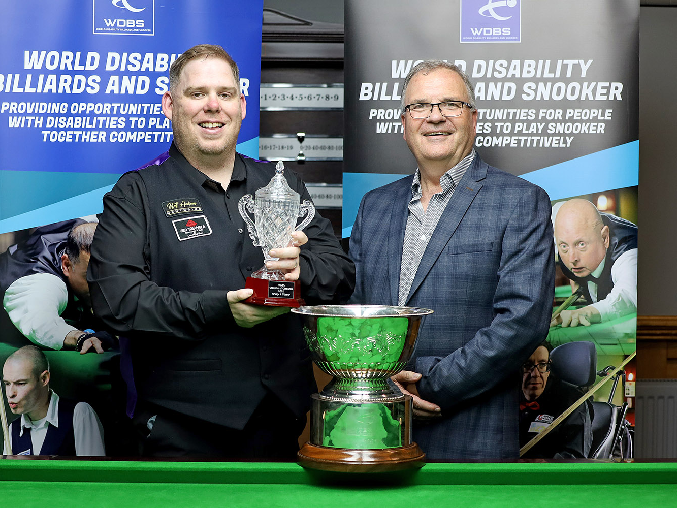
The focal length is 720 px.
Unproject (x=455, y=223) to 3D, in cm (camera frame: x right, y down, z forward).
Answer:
(43, -11, 265)

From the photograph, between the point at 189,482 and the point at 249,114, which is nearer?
the point at 189,482

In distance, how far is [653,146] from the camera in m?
4.01

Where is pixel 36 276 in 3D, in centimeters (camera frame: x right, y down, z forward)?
(-132, 10, 311)

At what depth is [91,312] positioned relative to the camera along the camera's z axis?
3135 millimetres

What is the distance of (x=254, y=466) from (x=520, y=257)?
1.36 meters

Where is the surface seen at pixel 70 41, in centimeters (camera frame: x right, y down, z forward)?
(-117, -92, 311)

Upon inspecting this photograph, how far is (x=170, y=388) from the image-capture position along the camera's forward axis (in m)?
2.34

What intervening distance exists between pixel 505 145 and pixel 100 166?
70.8 inches

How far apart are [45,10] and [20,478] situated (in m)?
2.27

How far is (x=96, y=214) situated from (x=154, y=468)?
1907 millimetres

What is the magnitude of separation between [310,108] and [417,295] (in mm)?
1616

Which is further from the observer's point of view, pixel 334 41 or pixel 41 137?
pixel 334 41

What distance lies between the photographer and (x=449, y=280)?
2.61 metres

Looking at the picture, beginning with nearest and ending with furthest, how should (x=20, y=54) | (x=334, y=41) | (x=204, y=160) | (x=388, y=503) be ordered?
1. (x=388, y=503)
2. (x=204, y=160)
3. (x=20, y=54)
4. (x=334, y=41)

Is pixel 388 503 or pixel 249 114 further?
pixel 249 114

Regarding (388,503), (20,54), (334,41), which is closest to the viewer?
(388,503)

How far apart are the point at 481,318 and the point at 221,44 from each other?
1650 mm

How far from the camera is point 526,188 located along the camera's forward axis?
2665mm

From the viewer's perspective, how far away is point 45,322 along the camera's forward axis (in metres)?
3.11

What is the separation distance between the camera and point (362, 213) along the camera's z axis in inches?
117

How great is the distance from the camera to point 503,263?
2.54m

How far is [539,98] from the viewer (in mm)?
3202
